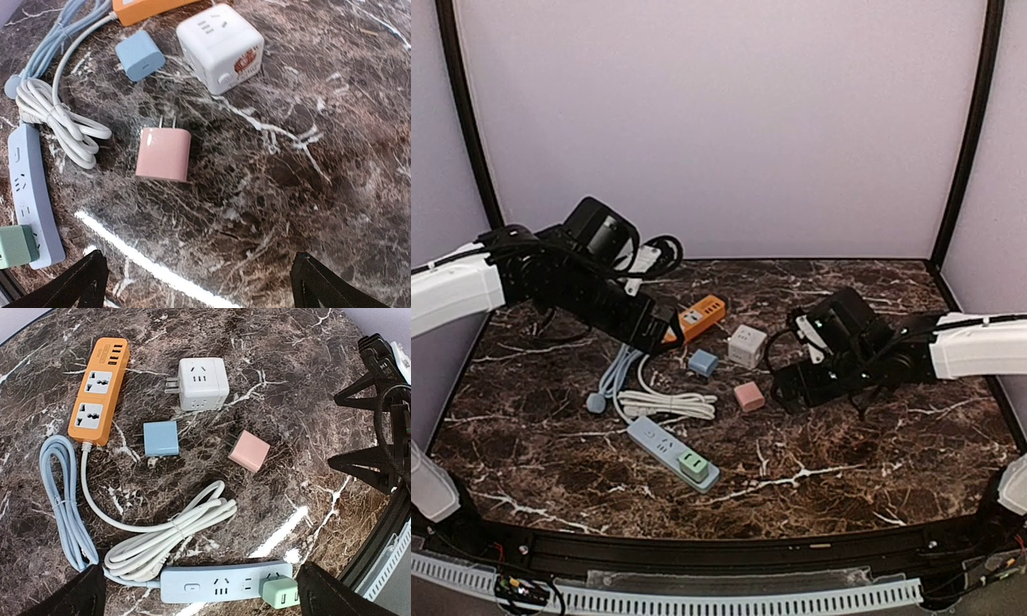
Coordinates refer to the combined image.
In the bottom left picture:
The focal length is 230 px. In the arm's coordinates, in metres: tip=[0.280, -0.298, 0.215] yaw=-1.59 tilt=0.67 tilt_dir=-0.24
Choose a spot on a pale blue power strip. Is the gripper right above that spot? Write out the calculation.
Pale blue power strip: pixel (218, 588)
Where the gripper would land: (177, 537)
Gap right in the image ≈ 0.048 m
Gap up in the image ≈ -0.067 m
Image right, in the arm's axes = (cos(yaw), sin(yaw)) = (cos(-1.59), sin(-1.59)) = (-0.019, -1.000)
Image up, in the arm's axes = (-sin(yaw), cos(yaw)) = (1.000, -0.019)
Move = gap right × image right + gap up × image up = 0.048 × (-0.019, -1.000) + (-0.067) × (1.000, -0.019) = (-0.068, -0.047) m
Target = tip + move = (0.280, -0.298) + (-0.068, -0.047) = (0.212, -0.345) m
Length of the move = √((-0.068)² + (-0.047)²) = 0.083 m
Lined up (within 0.02 m)? 0.083 ≥ 0.02, so no
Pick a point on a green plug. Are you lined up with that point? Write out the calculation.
Green plug: pixel (280, 593)
Where the gripper would land: (177, 537)
Gap right in the image ≈ 0.109 m
Gap up in the image ≈ -0.067 m
Image right, in the arm's axes = (cos(yaw), sin(yaw)) = (cos(-1.59), sin(-1.59)) = (-0.019, -1.000)
Image up, in the arm's axes = (-sin(yaw), cos(yaw)) = (1.000, -0.019)
Move = gap right × image right + gap up × image up = 0.109 × (-0.019, -1.000) + (-0.067) × (1.000, -0.019) = (-0.069, -0.108) m
Target = tip + move = (0.280, -0.298) + (-0.069, -0.108) = (0.211, -0.406) m
Length of the move = √((-0.069)² + (-0.108)²) = 0.128 m
Lined up (within 0.02 m)? 0.128 ≥ 0.02, so no
